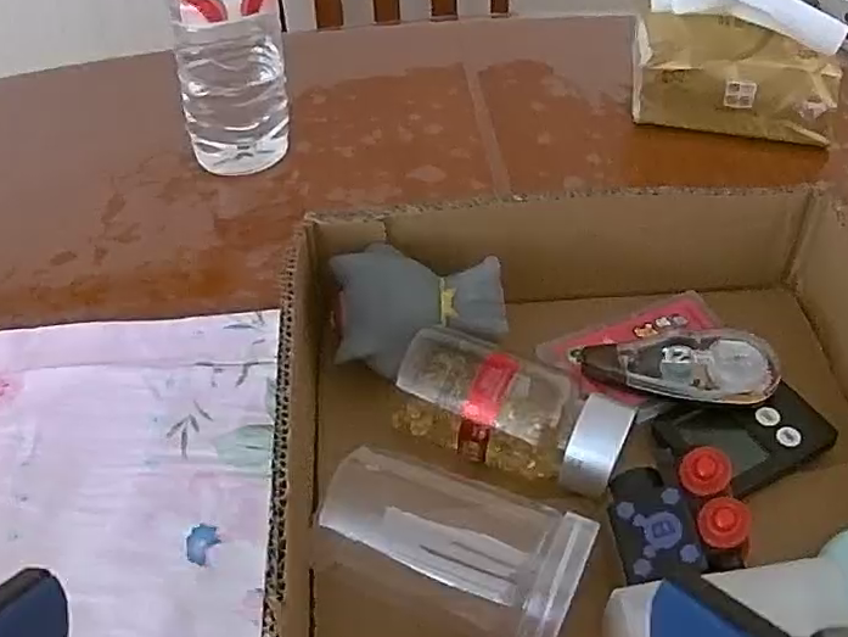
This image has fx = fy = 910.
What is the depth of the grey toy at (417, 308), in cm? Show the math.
Actual size: about 6.8 cm
Endpoints: (339, 315), (502, 301)
Size in the image = sqrt((502 - 339)^2 + (315 - 301)^2) = 164 px
Depth = focal length * actual size / size in the image = 910 * 6.8 / 164 = 37.7 cm
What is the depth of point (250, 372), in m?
0.425
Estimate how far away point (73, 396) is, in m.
0.422
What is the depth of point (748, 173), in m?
0.508
